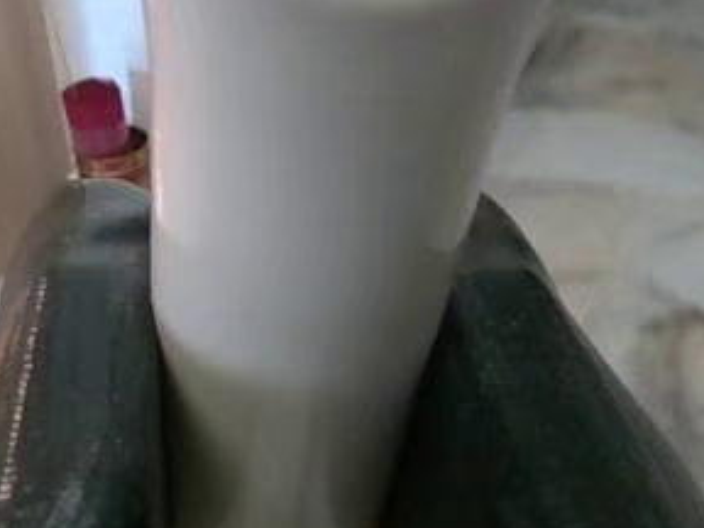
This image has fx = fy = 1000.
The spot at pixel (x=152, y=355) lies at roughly 7 cm from the camera.
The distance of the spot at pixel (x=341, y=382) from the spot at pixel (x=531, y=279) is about 2 cm.
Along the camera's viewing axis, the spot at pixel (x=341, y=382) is 7 cm out.
